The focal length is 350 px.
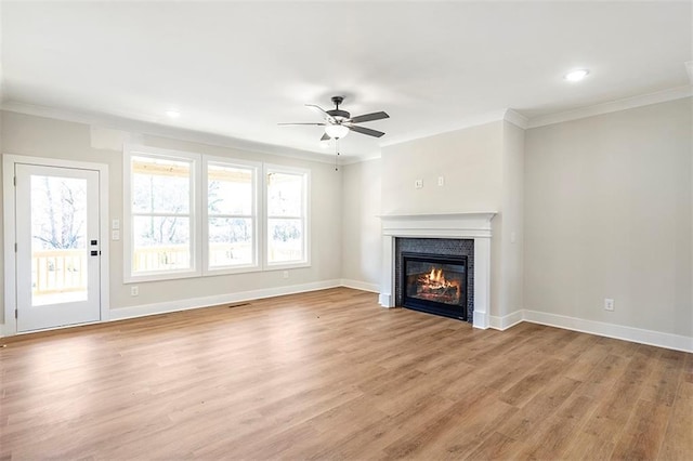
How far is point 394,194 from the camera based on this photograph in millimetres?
5559

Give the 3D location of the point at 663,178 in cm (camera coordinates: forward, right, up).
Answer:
(364, 332, 55)

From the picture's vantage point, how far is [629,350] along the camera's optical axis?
3.55 metres

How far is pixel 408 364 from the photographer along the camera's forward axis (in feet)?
10.4

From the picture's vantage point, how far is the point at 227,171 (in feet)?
19.0

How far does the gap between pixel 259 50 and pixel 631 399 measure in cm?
387

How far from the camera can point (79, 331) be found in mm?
4117

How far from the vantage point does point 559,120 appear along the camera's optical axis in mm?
4312

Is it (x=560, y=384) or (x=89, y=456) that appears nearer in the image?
(x=89, y=456)

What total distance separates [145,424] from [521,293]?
173 inches

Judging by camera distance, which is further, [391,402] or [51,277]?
[51,277]

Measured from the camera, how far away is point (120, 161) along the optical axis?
4.68m

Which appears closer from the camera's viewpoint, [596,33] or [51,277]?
[596,33]

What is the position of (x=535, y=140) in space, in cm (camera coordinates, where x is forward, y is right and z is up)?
(456, 248, 119)

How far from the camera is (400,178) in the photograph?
17.9 feet

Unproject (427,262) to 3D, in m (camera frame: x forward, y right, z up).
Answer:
(5.16, 1.20, -0.48)

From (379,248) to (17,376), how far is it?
5049mm

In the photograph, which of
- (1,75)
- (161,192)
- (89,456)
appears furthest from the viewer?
(161,192)

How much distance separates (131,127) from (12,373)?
3.16 meters

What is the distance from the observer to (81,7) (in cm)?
222

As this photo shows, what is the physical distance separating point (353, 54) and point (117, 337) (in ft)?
12.8

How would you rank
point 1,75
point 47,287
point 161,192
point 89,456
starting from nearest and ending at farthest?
point 89,456
point 1,75
point 47,287
point 161,192

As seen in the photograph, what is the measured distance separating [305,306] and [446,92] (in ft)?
11.8
